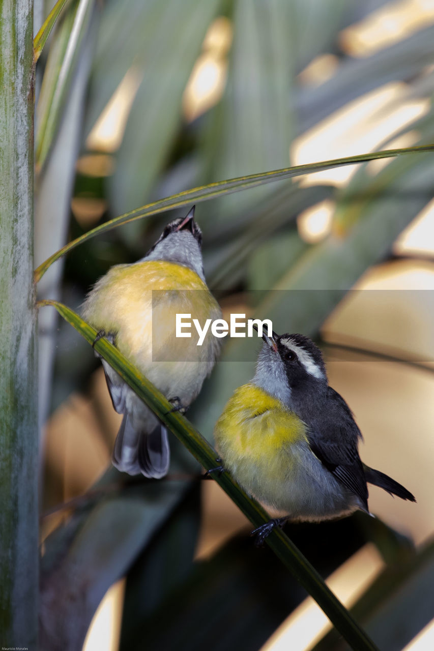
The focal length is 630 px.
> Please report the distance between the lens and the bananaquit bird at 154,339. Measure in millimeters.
244 mm
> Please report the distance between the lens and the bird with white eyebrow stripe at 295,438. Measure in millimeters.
236 mm
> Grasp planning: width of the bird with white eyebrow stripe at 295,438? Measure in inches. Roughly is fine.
2 in
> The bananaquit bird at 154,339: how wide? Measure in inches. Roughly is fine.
2 in
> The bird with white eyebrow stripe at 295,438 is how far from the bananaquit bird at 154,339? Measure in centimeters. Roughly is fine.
7 cm
